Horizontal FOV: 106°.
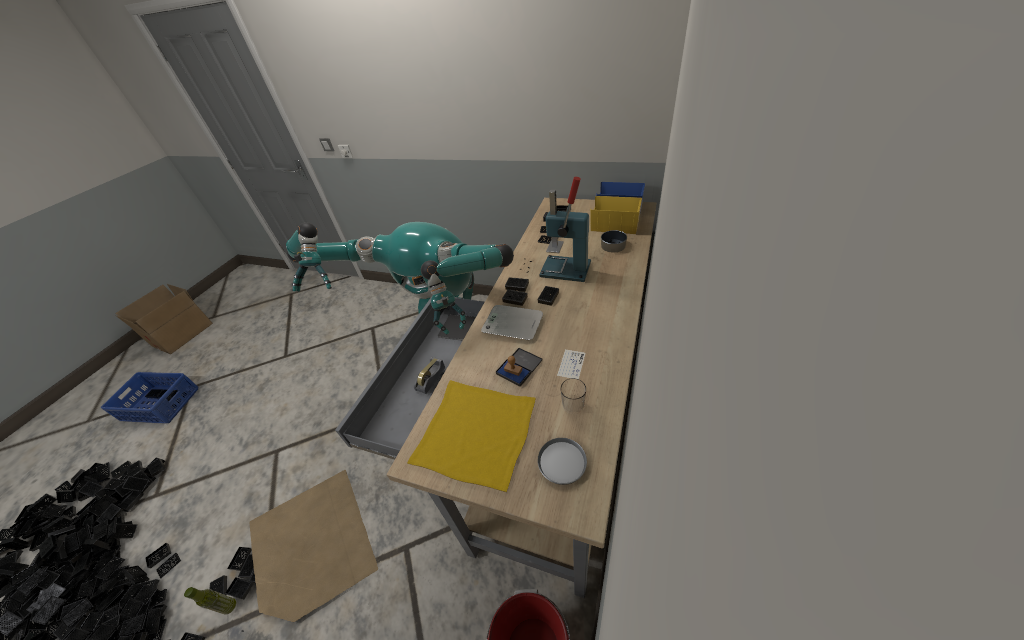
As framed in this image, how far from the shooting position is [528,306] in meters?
1.64

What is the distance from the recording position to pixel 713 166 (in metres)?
0.10

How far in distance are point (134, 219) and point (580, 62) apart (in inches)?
144.37

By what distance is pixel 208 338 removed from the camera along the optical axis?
318.4 cm

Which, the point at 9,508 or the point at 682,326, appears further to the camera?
the point at 9,508

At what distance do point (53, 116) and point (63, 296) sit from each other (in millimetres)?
1246

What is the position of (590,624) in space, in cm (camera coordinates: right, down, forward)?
(31.7, 122.9, 155.7)

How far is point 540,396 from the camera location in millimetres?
1303

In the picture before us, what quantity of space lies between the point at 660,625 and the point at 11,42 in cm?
437.5

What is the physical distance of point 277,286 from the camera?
3.63 metres

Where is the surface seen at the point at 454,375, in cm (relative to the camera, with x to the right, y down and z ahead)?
(-21.1, 20.3, 141.4)

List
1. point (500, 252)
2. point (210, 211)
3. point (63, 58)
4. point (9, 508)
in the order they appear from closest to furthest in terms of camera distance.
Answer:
1. point (500, 252)
2. point (9, 508)
3. point (63, 58)
4. point (210, 211)

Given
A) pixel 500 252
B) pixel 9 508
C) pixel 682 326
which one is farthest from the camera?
pixel 9 508

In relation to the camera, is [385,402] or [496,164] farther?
[496,164]

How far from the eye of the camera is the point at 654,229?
2321 millimetres

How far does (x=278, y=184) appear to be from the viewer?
3.10 meters

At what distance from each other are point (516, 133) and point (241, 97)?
1.99m

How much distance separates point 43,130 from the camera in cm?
262.0

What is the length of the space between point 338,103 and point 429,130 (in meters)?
0.63

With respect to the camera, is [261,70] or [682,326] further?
[261,70]

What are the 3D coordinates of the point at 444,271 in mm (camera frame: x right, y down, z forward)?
(-249, -179, 1424)

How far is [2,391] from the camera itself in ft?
8.57

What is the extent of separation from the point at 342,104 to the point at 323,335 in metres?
1.66
